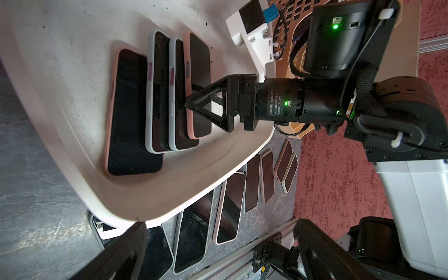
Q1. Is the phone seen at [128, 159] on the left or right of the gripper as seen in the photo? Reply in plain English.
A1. Confirmed: left.

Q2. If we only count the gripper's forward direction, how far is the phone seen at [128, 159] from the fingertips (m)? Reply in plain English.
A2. 0.106 metres or so.

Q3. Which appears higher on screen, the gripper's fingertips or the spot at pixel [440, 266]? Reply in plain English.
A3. In the picture, the gripper's fingertips appear higher than the spot at pixel [440, 266].

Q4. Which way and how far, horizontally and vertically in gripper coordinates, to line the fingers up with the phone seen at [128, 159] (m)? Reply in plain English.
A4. Shift 0.121 metres to the left and 0.026 metres down.

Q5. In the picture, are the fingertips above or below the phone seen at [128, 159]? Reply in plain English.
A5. In the picture, the fingertips are below the phone seen at [128, 159].

